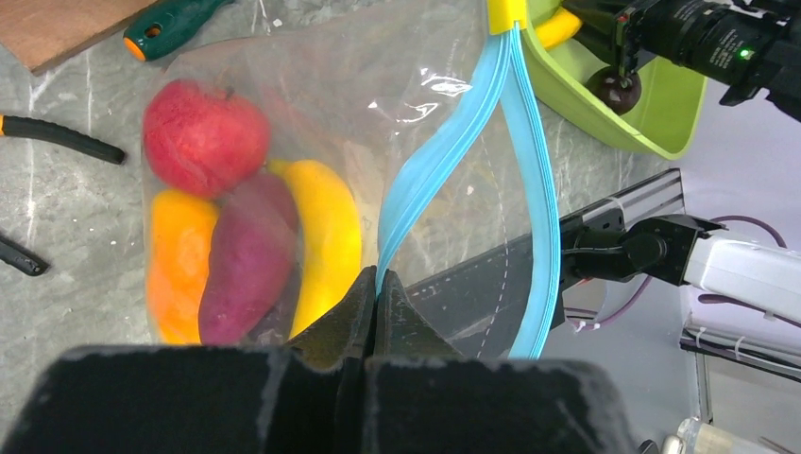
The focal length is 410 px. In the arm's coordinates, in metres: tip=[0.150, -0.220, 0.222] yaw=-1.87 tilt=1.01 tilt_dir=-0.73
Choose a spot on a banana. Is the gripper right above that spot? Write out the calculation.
Banana: pixel (326, 269)
Going straight down, the gripper lands at: (279, 255)
Gap right in the image ≈ 0.021 m
Gap up in the image ≈ -0.008 m
Image right, in the arm's axes = (cos(yaw), sin(yaw)) = (cos(-1.87), sin(-1.87)) = (-0.295, -0.956)
Image up, in the arm's axes = (-sin(yaw), cos(yaw)) = (0.956, -0.295)
Move = gap right × image right + gap up × image up = 0.021 × (-0.295, -0.956) + (-0.008) × (0.956, -0.295) = (-0.014, -0.018) m
New position = tip + move = (0.150, -0.220) + (-0.014, -0.018) = (0.136, -0.238) m
Distance to move = √((-0.014)² + (-0.018)²) = 0.023 m
Lined up (within 0.02 m)? 0.023 ≥ 0.02, so no
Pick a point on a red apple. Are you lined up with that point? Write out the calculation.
Red apple: pixel (204, 146)
Going straight down, the gripper lands at: (279, 255)
Gap right in the image ≈ -0.038 m
Gap up in the image ≈ 0.070 m
Image right, in the arm's axes = (cos(yaw), sin(yaw)) = (cos(-1.87), sin(-1.87)) = (-0.295, -0.956)
Image up, in the arm's axes = (-sin(yaw), cos(yaw)) = (0.956, -0.295)
Move = gap right × image right + gap up × image up = -0.038 × (-0.295, -0.956) + 0.070 × (0.956, -0.295) = (0.078, 0.016) m
New position = tip + move = (0.150, -0.220) + (0.078, 0.016) = (0.228, -0.204) m
Distance to move = √(0.078² + 0.016²) = 0.080 m
Lined up (within 0.02 m)? 0.080 ≥ 0.02, so no
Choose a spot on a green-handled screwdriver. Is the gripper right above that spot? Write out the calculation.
Green-handled screwdriver: pixel (171, 21)
Going straight down, the gripper lands at: (279, 255)
Gap right in the image ≈ -0.057 m
Gap up in the image ≈ 0.154 m
Image right, in the arm's axes = (cos(yaw), sin(yaw)) = (cos(-1.87), sin(-1.87)) = (-0.295, -0.956)
Image up, in the arm's axes = (-sin(yaw), cos(yaw)) = (0.956, -0.295)
Move = gap right × image right + gap up × image up = -0.057 × (-0.295, -0.956) + 0.154 × (0.956, -0.295) = (0.164, 0.009) m
New position = tip + move = (0.150, -0.220) + (0.164, 0.009) = (0.314, -0.211) m
Distance to move = √(0.164² + 0.009²) = 0.164 m
Lined up (within 0.02 m)? 0.164 ≥ 0.02, so no
